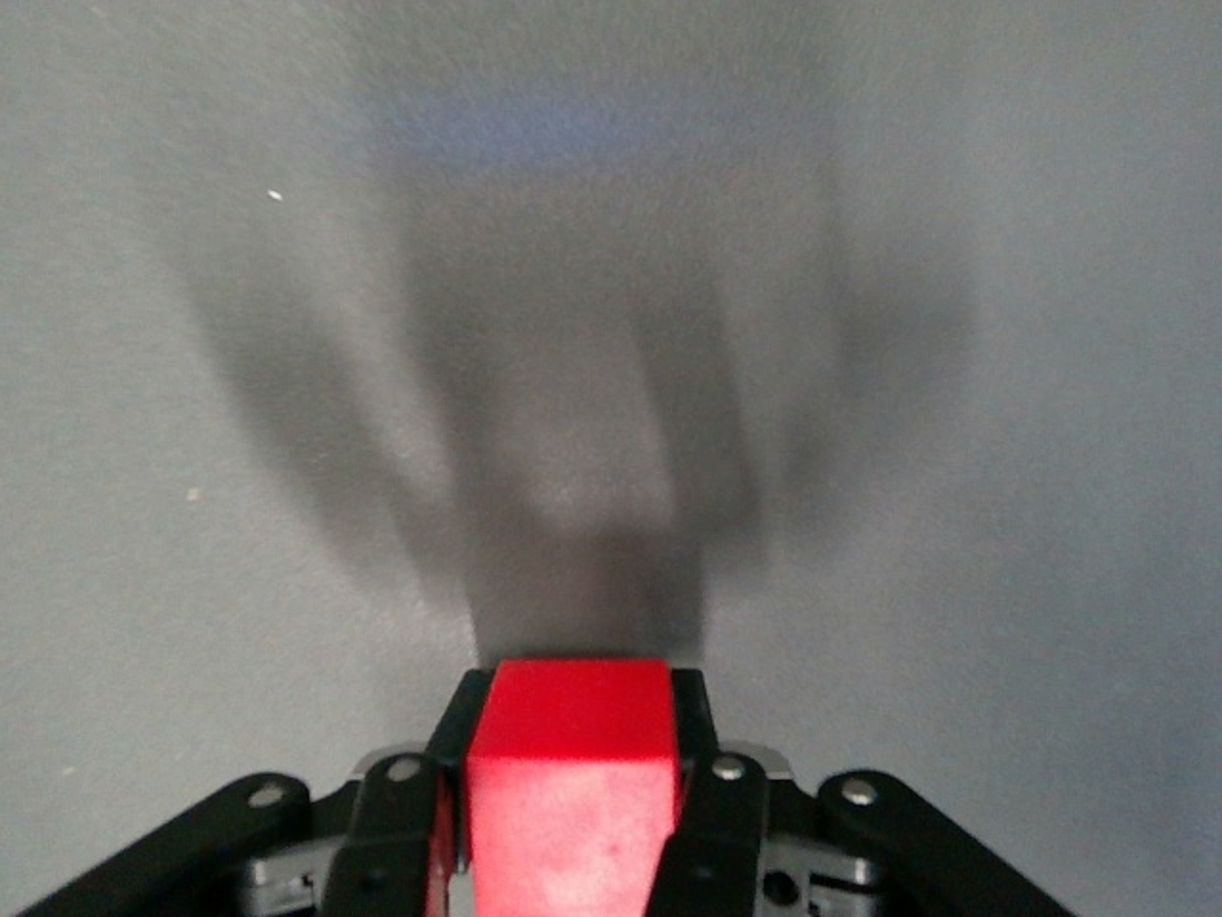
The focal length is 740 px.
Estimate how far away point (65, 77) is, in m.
0.118
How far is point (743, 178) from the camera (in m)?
0.132
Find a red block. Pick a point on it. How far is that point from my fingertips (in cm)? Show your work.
Where the fingertips would meet: pixel (567, 730), depth ≈ 16.4 cm
Red block: pixel (575, 746), depth ≈ 12.3 cm
Forward = object depth − fingertip depth = 12.3 − 16.4 = -4.1 cm
Right of the fingertips ≈ 0.4 cm
Down from the fingertips ≈ -1.2 cm
Total distance = √(forward² + right² + down²) = √((-4.1)² + 0.4² + (-1.2)²) = 4.3 cm
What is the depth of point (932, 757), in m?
0.185
